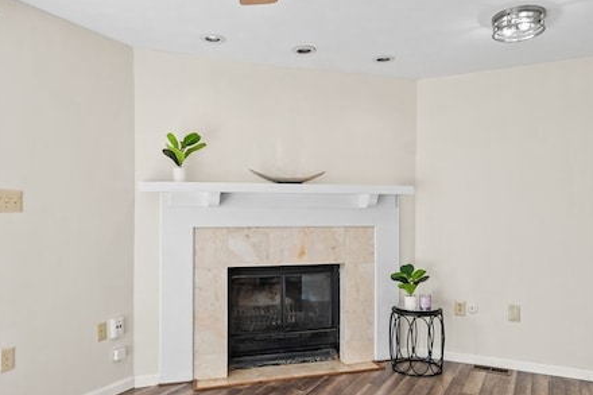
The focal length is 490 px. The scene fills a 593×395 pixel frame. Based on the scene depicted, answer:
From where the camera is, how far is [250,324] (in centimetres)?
364

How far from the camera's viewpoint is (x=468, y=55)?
3314 mm

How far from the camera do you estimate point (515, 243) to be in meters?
3.53

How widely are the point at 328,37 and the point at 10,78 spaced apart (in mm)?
1752

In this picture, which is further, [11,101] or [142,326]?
[142,326]

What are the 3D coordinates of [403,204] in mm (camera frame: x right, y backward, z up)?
(856, -3844, -55)

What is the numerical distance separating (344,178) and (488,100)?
48.7 inches

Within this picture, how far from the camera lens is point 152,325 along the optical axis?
3287 mm

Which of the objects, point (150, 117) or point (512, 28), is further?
point (150, 117)

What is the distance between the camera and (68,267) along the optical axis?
285 cm

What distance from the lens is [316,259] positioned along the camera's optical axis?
3.63 m

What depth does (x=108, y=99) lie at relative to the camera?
3119 mm

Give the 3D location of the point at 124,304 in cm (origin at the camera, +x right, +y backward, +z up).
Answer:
(-111, -320, -69)

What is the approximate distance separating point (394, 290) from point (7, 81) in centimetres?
285

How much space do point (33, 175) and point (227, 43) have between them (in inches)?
54.3

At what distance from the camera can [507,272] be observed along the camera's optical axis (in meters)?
3.55

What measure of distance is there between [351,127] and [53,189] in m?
2.09

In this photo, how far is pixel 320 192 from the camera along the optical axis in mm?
3410

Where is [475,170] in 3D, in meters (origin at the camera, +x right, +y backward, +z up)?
(1.37, -3.68, 0.21)

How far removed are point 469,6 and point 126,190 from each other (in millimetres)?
2329

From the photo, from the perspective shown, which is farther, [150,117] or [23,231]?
[150,117]
